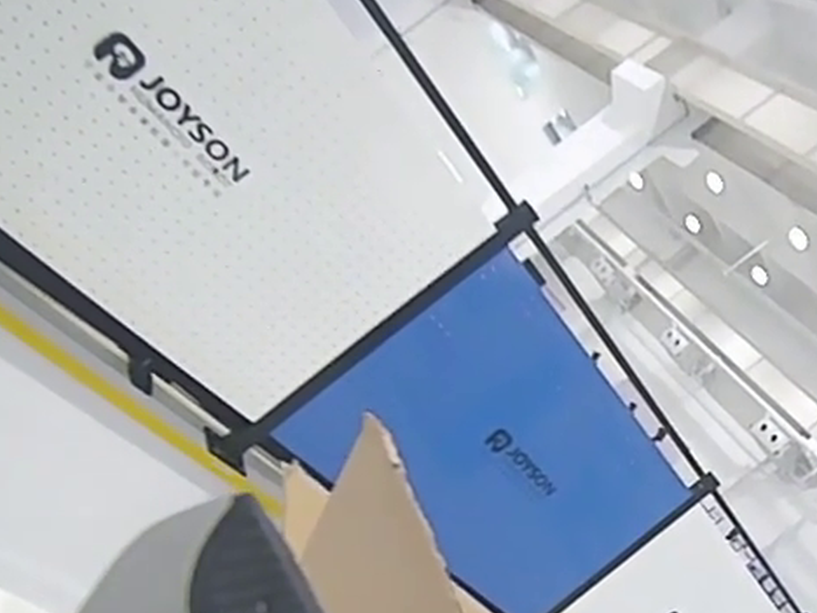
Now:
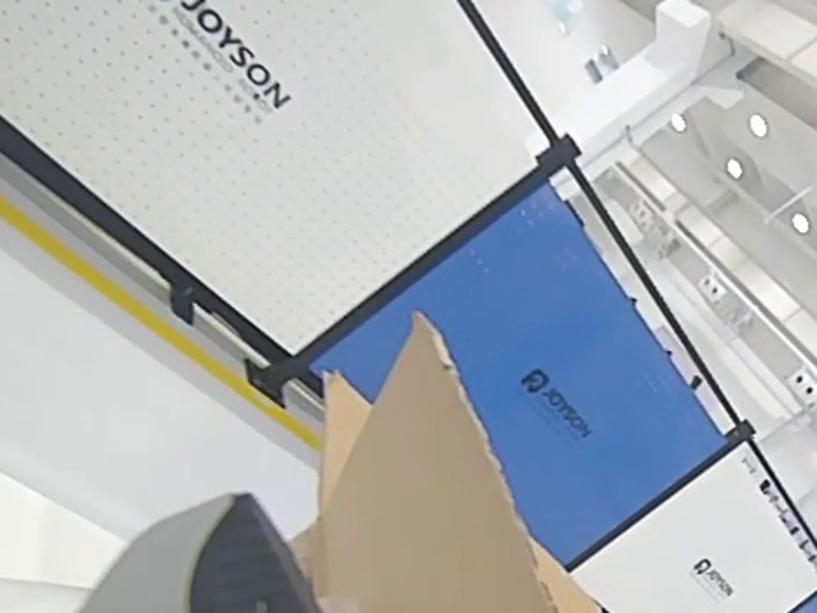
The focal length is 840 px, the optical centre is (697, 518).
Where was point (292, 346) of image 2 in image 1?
[252, 414]
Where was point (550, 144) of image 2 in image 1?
[508, 210]
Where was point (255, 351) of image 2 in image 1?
[215, 419]
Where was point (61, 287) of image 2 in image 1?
[20, 361]
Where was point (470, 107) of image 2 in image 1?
[428, 175]
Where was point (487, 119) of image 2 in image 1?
[445, 187]
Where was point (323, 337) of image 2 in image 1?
[284, 404]
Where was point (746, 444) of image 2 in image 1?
[711, 495]
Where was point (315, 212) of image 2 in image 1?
[276, 281]
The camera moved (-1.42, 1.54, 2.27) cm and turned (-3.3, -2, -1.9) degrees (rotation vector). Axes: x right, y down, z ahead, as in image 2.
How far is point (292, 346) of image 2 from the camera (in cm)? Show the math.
Same point in image 1: (252, 414)
Lens distortion: too large to triangulate
Depth ≈ 245.6 cm
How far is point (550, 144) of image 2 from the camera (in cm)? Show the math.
Same point in image 1: (508, 210)
Lens distortion: small
Without the rotation = (508, 210) rotated by (3.3, 2, 1.9) degrees = (546, 151)
Disparity in y = 151 − 144 = 7 px, too small to triangulate
Depth ≈ 242.6 cm
